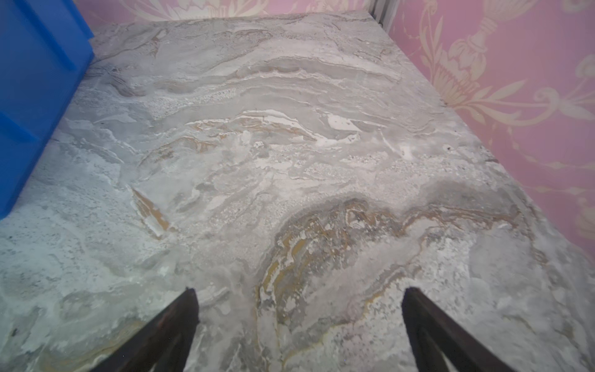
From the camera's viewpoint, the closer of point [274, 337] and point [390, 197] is point [274, 337].
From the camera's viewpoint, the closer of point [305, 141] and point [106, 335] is point [106, 335].
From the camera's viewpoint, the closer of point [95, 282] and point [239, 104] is point [95, 282].
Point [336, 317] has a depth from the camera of 5.2 inches.
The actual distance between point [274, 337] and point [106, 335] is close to 3.8 inches.
